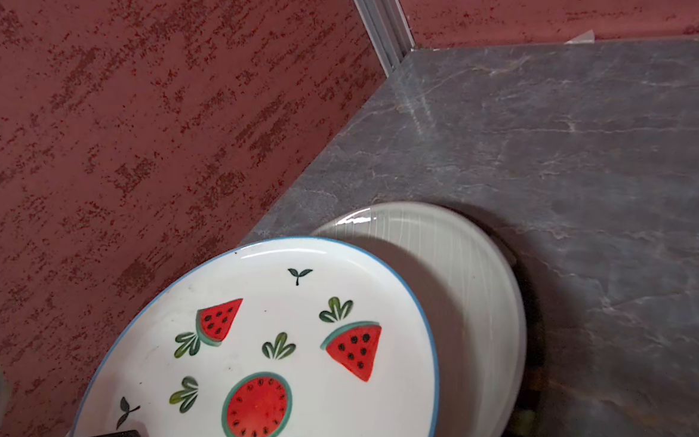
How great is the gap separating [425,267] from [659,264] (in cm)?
12.1

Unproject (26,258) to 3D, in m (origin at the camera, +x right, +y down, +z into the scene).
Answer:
(-0.304, 0.035, 0.362)

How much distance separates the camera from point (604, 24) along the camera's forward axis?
379 mm

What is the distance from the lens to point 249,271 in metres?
0.279

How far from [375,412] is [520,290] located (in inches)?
3.68

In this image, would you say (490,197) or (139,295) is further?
(139,295)

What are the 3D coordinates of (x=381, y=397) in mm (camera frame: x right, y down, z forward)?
(16, 86, 198)

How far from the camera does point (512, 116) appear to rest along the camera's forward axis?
35.2 cm

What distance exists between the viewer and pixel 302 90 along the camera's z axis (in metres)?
0.508

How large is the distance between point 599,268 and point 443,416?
12.1 cm

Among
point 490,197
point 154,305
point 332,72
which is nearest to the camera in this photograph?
point 154,305

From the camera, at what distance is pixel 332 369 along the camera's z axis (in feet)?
0.723

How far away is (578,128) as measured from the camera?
309 mm

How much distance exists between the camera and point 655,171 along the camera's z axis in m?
0.256

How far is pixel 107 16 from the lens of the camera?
367mm

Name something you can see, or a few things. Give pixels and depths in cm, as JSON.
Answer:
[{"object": "plain white plate", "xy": [464, 311], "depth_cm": 22.0}]

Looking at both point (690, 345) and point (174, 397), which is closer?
point (690, 345)

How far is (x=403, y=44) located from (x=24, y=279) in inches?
19.38
